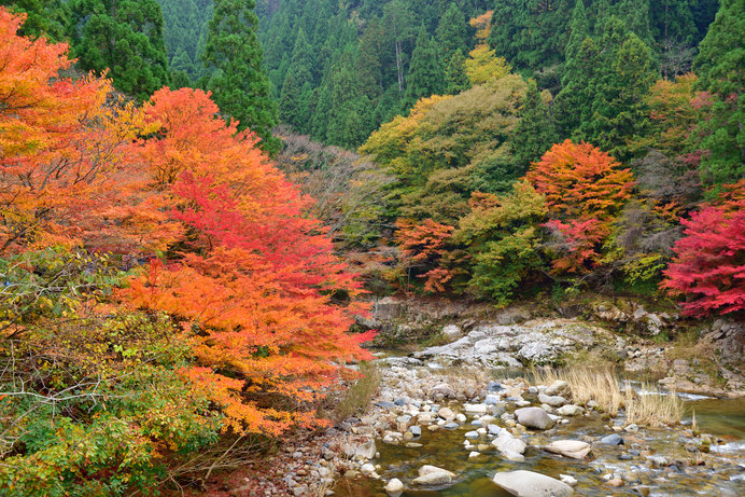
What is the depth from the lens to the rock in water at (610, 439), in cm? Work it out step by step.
Opposite edges: (600, 440), (623, 440)
Actual size parallel to the image plane ≈ 39.3 cm
Size in pixels = 623 − 600 = 23 px
Focal length ≈ 450 px
Depth = focal length × actual size ÷ size in pixels = 450 × 39.3 ÷ 23 = 768.9 cm
